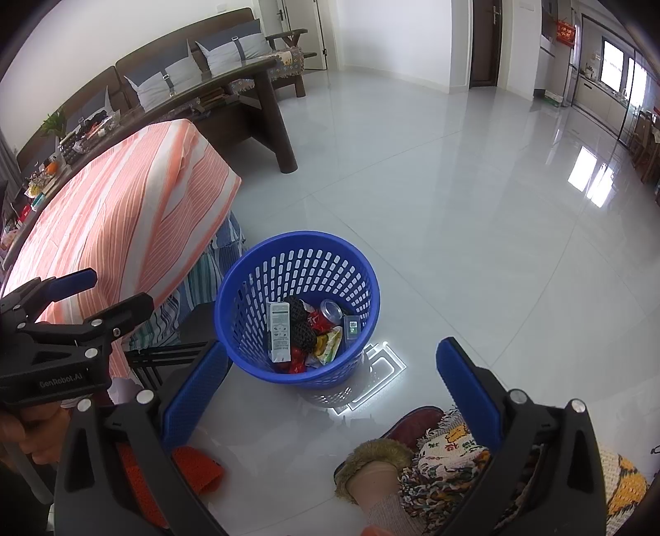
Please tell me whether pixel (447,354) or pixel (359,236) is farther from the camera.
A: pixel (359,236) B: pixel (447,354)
A
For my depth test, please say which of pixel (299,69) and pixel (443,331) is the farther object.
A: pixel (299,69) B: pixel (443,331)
A
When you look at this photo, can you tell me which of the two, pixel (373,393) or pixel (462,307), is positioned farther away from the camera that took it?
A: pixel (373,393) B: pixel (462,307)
B
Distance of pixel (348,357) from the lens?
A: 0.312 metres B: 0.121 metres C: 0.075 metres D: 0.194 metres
A
